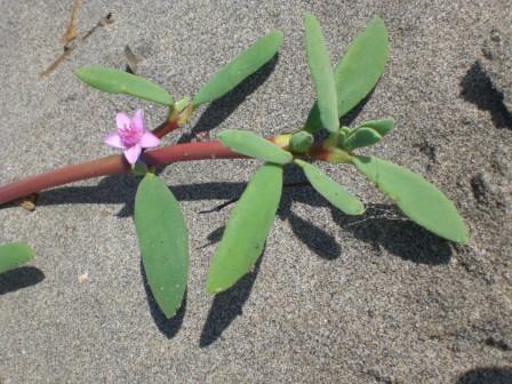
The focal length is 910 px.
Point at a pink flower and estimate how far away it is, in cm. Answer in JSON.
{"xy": [132, 136], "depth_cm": 24.5}
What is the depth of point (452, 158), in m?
0.239
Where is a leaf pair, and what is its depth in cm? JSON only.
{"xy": [205, 93], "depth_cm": 25.2}
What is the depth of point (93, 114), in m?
0.278
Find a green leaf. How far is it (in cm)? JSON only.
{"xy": [162, 242], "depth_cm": 24.1}
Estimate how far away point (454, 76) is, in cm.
24.6
